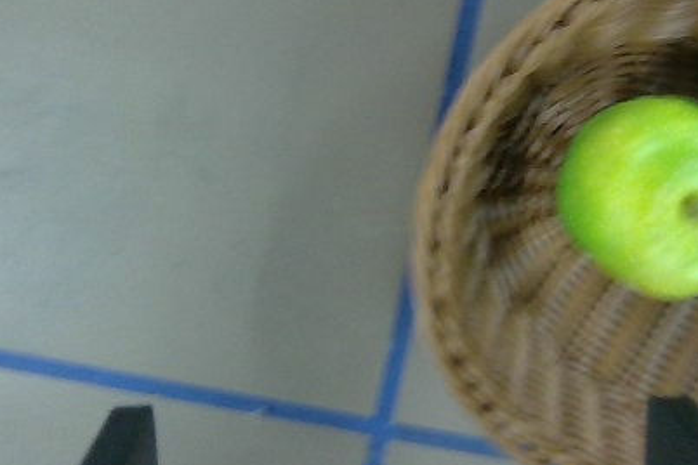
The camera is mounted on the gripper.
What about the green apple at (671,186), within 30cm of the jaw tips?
yes
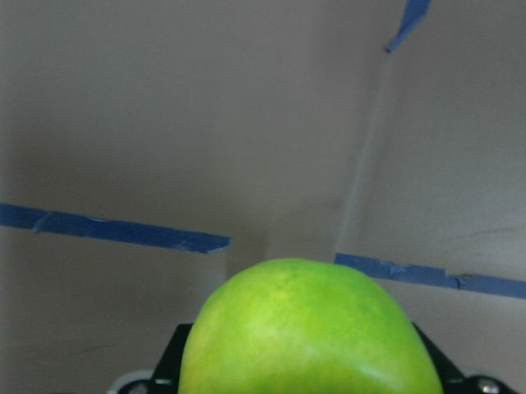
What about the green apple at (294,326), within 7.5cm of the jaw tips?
yes
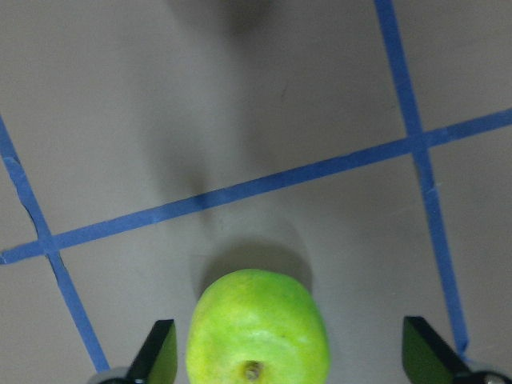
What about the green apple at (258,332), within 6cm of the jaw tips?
yes
